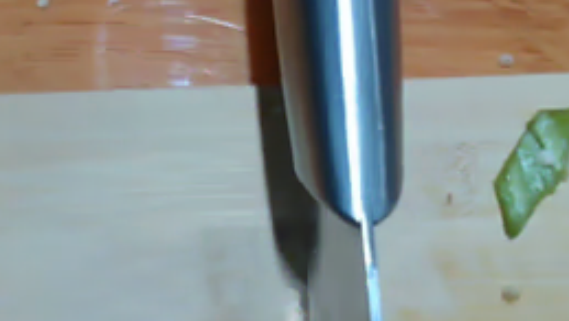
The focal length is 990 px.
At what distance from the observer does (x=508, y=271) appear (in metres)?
0.250

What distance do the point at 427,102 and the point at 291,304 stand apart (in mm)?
61

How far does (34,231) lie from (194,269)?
4.1 centimetres

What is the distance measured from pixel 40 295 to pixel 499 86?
12.6cm

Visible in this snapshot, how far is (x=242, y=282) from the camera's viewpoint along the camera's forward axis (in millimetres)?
245

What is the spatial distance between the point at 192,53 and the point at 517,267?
100mm

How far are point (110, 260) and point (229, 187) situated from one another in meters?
0.035

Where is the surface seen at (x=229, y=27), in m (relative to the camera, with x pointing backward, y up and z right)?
(-0.273, 0.037, -0.015)

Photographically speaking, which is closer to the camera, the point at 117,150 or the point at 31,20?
the point at 117,150

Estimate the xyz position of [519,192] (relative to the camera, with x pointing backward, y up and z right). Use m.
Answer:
(-0.253, -0.008, 0.057)

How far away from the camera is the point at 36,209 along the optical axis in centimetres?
24.4

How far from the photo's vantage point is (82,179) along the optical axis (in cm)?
24.6

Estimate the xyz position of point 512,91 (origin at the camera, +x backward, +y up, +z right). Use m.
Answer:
(-0.257, 0.017, 0.056)

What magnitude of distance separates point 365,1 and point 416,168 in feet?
0.285

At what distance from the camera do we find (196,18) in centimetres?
27.3

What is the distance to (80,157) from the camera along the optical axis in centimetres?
24.7

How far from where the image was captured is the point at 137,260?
244mm

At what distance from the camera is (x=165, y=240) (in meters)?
0.245

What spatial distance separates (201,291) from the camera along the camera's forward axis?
9.60 inches
